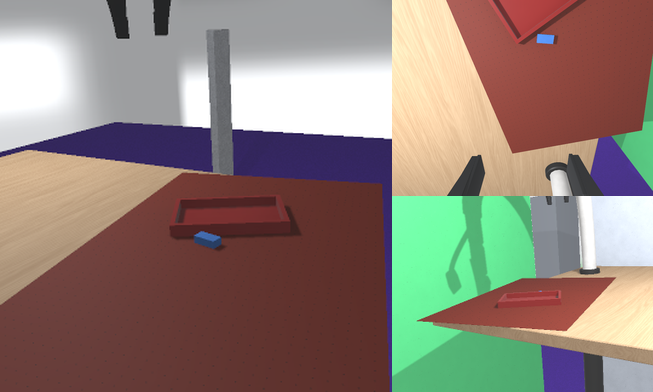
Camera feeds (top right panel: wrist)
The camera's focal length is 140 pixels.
* **Euclidean distance the block at pixel x=544, y=39 to point x=444, y=8:** 22cm
* **Euclidean distance point x=637, y=79 to point x=627, y=42:** 10cm
* **Euclidean distance point x=580, y=16 to point x=614, y=170:** 209cm
* **Euclidean distance point x=565, y=77 to point x=531, y=22:** 15cm
* **the block at pixel x=544, y=39/point x=614, y=170 farther from lens:** point x=614, y=170
* **lens-to-point x=627, y=42 distance:** 32cm
* **point x=565, y=77 camera depth:** 36cm
